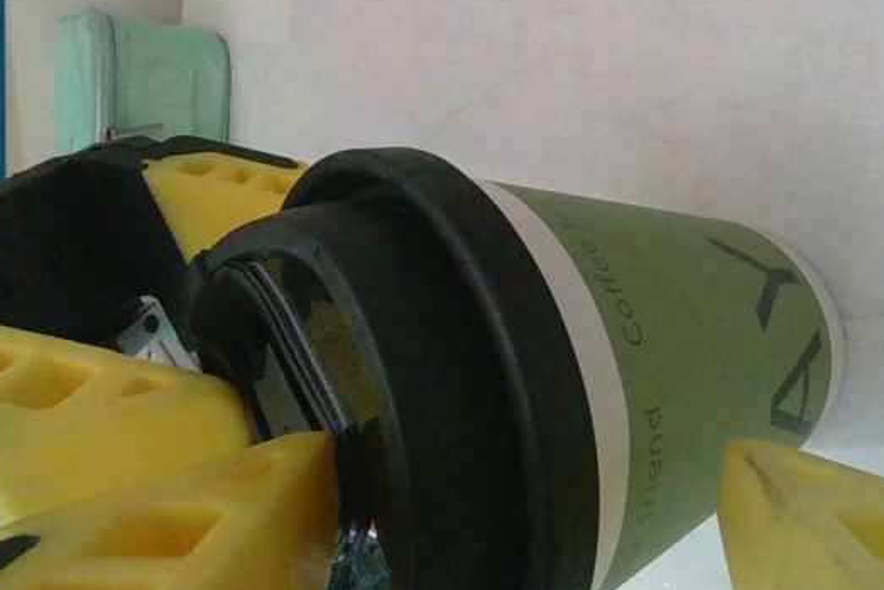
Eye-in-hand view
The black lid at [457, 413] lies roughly 2.1 centimetres from the fingertips.
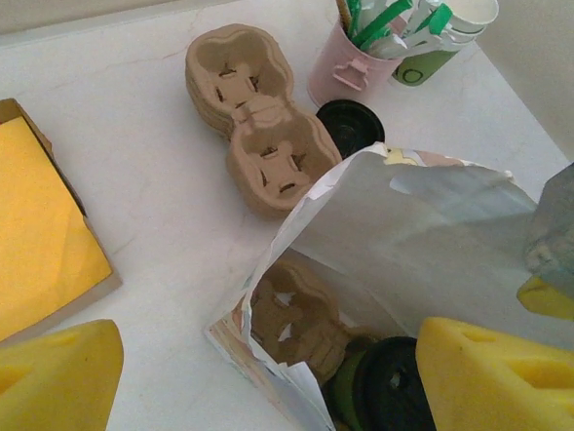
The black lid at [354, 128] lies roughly 42.6 centimetres from the fingertips.
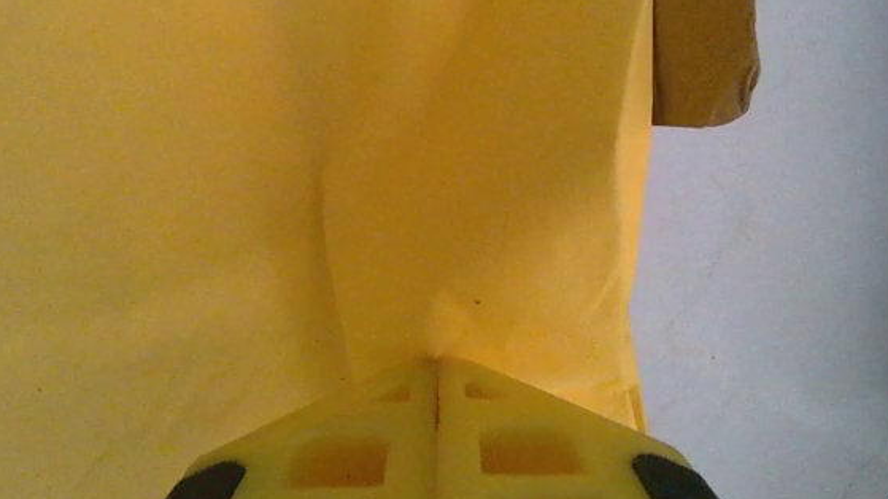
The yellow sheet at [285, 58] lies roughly 6.4 centimetres from the fingertips.
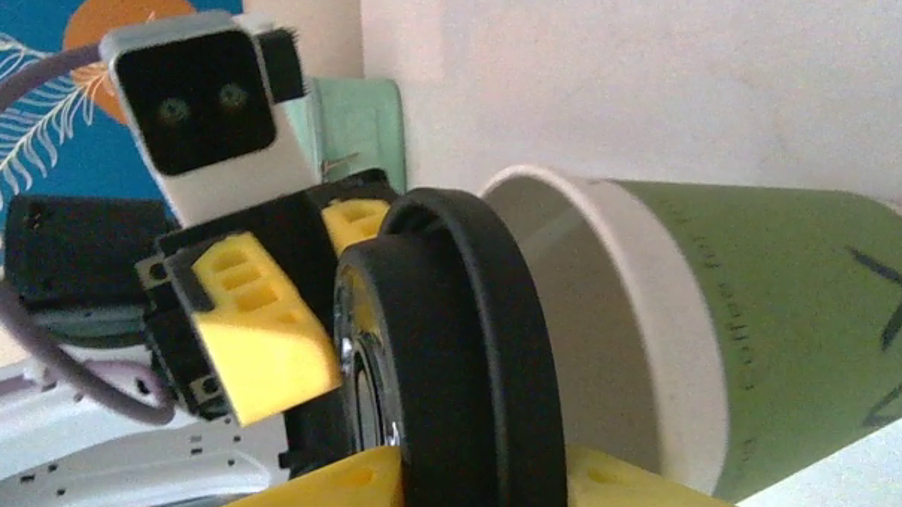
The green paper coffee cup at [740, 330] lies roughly 5.3 centimetres from the fingertips.
